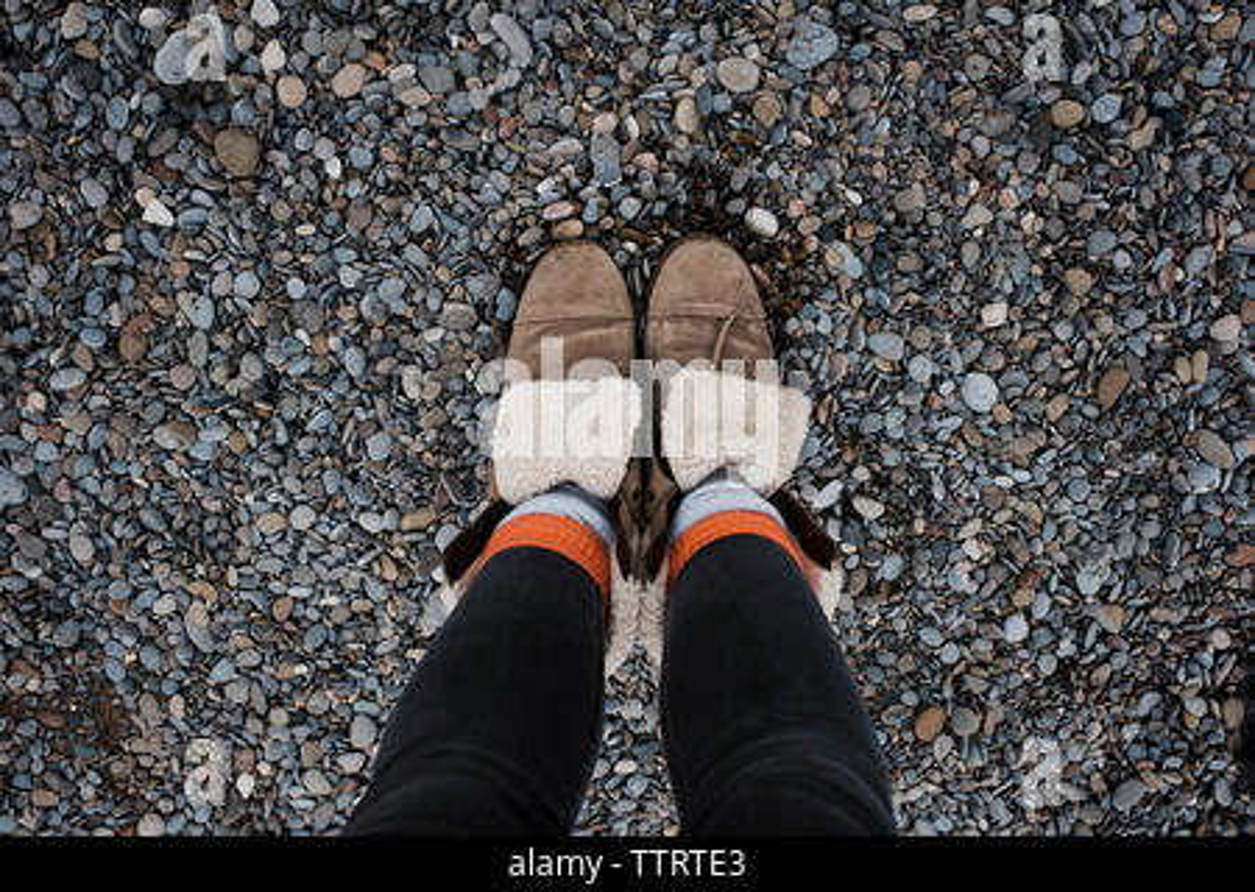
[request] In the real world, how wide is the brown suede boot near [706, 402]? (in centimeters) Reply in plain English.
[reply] The width of the brown suede boot near [706, 402] is 9.5cm.
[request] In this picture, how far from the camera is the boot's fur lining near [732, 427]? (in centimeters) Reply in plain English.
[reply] Along the camera's viewing axis, the boot's fur lining near [732, 427] is 64.1cm out.
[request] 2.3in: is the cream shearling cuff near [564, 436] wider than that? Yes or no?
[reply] Yes
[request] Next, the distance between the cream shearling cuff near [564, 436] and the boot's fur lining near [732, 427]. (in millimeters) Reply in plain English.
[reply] The distance from the cream shearling cuff near [564, 436] to the boot's fur lining near [732, 427] is 103mm.
